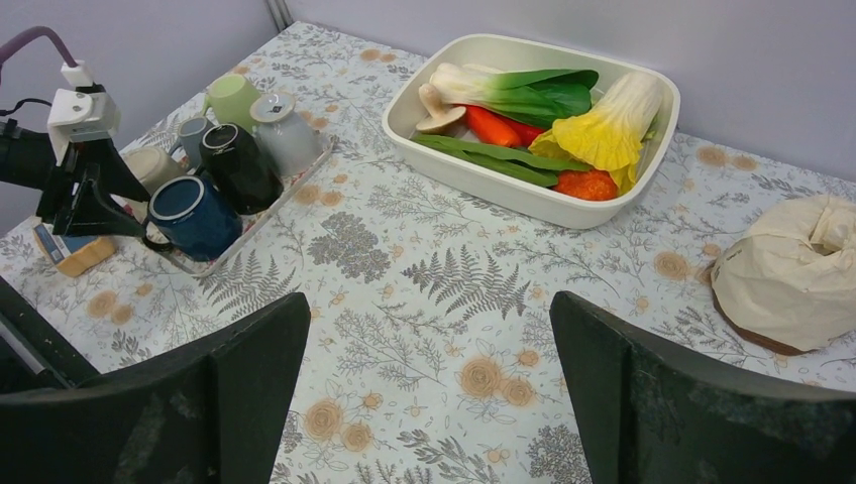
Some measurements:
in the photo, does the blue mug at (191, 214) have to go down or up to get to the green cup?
up
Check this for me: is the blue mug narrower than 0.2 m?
Yep.
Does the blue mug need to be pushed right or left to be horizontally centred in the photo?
right
